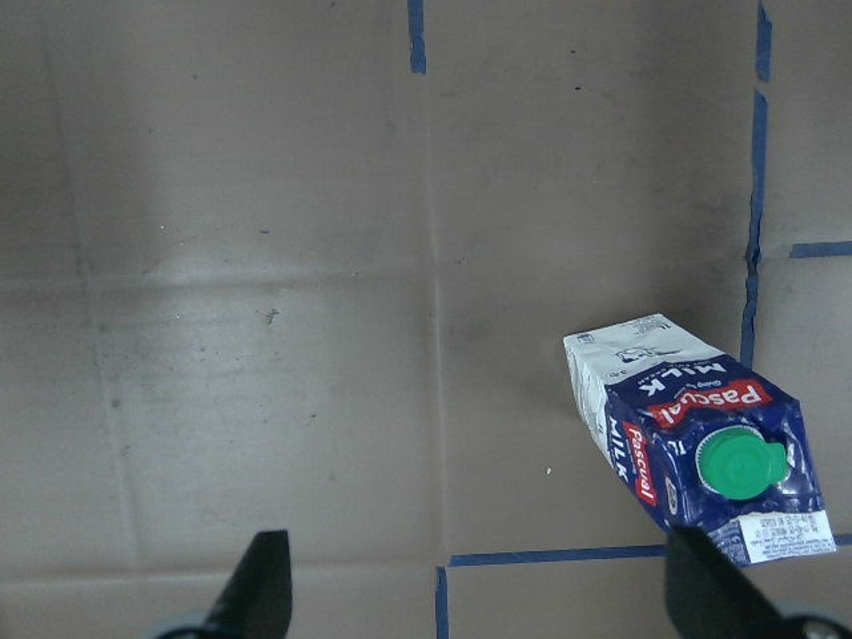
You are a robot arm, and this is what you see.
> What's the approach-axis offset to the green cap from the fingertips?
The green cap: 11.6 cm.
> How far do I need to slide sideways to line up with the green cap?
Close to 12.6 cm right.
